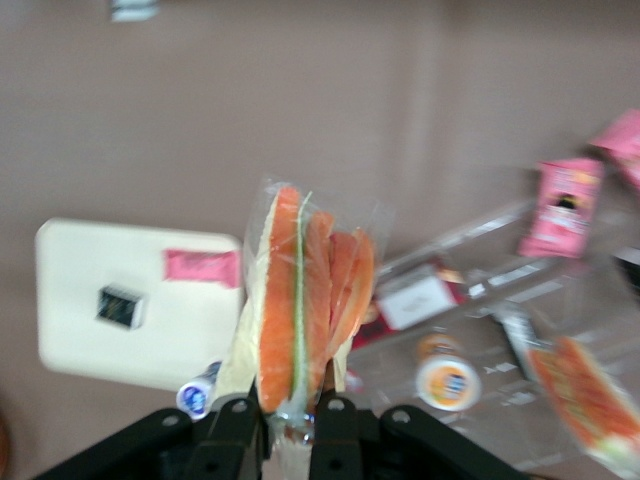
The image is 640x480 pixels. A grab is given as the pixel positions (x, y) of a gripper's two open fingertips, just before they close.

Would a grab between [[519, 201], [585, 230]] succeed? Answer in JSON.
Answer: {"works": true}

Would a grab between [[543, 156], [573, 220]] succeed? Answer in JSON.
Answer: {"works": false, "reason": "finger_hits_object"}

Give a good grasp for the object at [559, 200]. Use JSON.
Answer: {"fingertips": [[520, 196], [586, 221]]}

